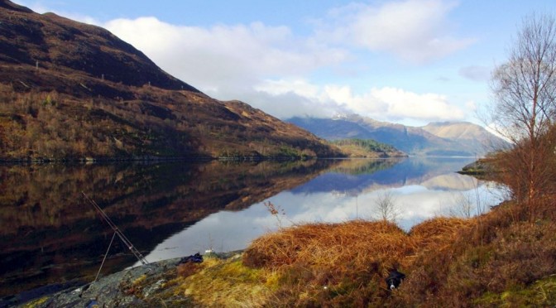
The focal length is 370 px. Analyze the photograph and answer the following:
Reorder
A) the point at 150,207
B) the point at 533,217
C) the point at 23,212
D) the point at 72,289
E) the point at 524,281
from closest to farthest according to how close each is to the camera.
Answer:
the point at 524,281
the point at 533,217
the point at 72,289
the point at 23,212
the point at 150,207

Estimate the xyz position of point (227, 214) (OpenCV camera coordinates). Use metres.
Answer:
(-5.71, 6.73, 42.06)

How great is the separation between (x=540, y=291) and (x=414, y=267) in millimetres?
2878

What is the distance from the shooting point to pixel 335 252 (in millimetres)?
10609

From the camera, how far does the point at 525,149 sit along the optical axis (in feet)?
59.0

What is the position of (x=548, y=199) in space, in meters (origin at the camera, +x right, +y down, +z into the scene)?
(8.36, 1.39, 11.56)

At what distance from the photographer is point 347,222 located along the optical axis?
13438 millimetres

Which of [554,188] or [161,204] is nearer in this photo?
[554,188]

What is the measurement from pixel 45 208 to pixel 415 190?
60.4 m

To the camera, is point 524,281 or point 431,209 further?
point 431,209

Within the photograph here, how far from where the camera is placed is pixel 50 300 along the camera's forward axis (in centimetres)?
1409

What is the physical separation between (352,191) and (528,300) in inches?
2557

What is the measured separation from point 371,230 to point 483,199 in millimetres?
36376

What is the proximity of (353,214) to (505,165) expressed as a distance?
20.3 meters

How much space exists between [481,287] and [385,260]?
2.88 meters

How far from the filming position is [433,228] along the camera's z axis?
39.7 ft

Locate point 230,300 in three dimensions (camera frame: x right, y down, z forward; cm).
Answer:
(-125, 387, 988)

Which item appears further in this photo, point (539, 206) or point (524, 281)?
point (539, 206)

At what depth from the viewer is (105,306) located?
12141 millimetres

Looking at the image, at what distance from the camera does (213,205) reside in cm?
4769

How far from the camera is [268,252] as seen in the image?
457 inches

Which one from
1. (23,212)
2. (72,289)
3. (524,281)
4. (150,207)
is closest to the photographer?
(524,281)

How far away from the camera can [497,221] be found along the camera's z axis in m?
10.0
